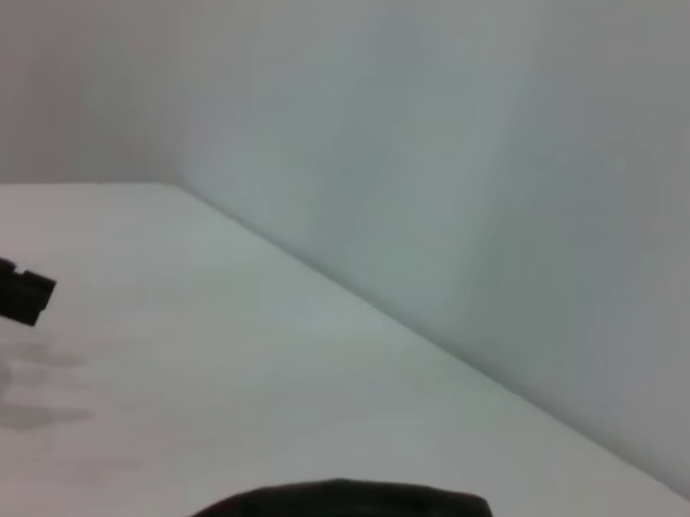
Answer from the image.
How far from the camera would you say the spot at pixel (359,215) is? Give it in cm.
72.0
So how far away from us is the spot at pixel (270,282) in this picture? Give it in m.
0.716
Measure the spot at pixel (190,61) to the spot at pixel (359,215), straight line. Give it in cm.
29.2
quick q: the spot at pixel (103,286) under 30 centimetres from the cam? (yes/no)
No.
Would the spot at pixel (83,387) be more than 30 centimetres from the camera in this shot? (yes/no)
Yes.
